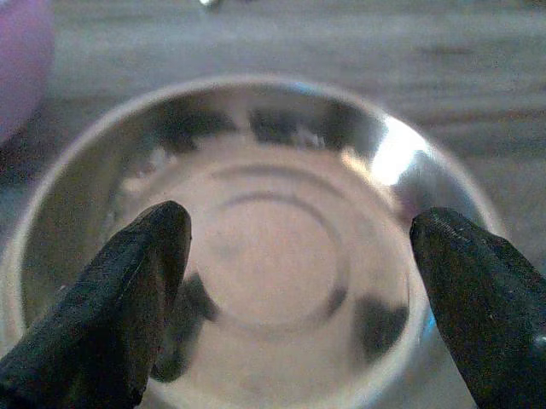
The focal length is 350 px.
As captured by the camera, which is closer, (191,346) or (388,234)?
(191,346)

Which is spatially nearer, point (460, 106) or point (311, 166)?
point (311, 166)

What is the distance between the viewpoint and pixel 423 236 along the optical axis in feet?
0.304

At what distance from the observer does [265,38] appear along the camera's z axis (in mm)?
236

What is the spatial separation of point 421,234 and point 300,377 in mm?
58

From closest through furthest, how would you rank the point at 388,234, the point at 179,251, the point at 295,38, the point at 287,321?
the point at 179,251 < the point at 287,321 < the point at 388,234 < the point at 295,38

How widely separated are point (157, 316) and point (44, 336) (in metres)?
0.026

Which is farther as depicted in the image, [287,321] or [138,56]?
[138,56]

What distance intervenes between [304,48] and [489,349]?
0.215m

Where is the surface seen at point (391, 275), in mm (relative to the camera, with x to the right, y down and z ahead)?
(45, 29, 130)

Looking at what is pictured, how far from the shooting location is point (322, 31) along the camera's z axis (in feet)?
0.829

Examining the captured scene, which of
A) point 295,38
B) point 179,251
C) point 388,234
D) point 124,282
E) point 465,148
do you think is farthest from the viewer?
point 295,38

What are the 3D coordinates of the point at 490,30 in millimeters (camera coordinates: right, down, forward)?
(182, -142, 286)

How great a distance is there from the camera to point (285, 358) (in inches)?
4.34

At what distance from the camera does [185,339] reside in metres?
0.109

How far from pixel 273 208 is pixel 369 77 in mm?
126

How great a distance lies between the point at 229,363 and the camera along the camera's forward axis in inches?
4.22

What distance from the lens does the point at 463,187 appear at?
0.488 feet

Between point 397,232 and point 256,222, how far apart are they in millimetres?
58

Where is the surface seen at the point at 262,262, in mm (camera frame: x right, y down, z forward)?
(-4, 23, 129)

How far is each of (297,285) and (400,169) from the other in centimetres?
7.2

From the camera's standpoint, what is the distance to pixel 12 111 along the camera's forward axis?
5.74 inches

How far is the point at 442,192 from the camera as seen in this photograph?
5.79 inches
